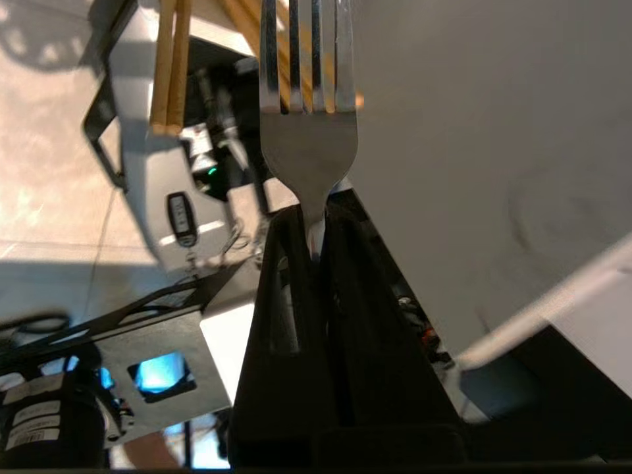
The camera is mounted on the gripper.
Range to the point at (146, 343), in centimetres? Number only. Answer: 37
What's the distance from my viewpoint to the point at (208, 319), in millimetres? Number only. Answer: 368
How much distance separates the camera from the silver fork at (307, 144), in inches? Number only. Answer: 5
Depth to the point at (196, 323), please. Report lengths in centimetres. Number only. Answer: 37
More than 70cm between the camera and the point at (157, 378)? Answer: no
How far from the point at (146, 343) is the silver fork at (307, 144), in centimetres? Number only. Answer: 32
